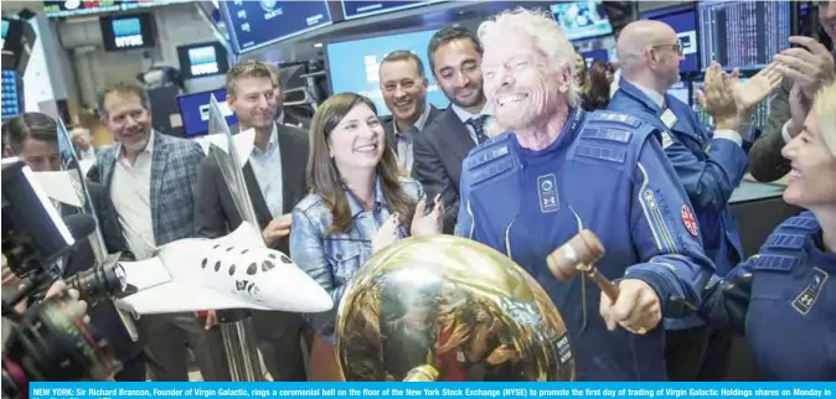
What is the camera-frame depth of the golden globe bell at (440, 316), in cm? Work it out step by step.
Opposite edges: (335, 322), (565, 323)
Physical size across the line of sight ≈ 22.6 cm
Apparent size = sqrt((565 - 335)^2 + (323 - 322)^2) = 230 px
Focal length ≈ 750 px
Distance = focal length * physical size / apparent size = 750 * 22.6 / 230 = 73.7 cm
